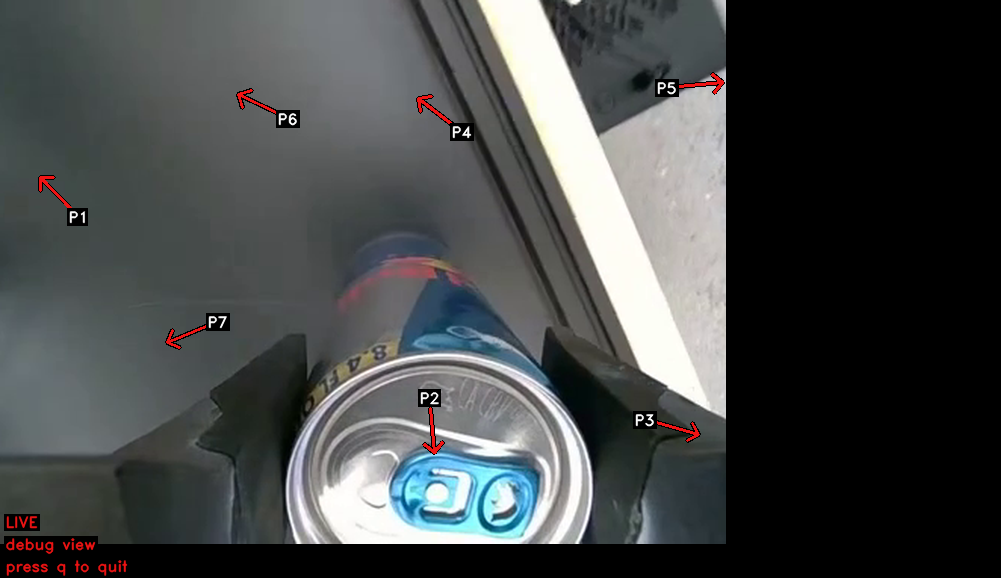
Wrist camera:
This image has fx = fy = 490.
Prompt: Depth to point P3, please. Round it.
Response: About 0.06 metres

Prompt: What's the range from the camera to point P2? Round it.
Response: About 0.07 metres

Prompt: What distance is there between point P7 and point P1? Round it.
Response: About 0.10 metres

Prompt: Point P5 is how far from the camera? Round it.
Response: About 0.96 metres

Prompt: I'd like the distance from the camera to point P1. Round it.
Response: About 0.22 metres

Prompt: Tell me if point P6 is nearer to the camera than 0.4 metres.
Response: Yes

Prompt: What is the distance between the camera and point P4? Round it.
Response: About 0.21 metres

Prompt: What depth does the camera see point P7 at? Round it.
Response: About 0.23 metres

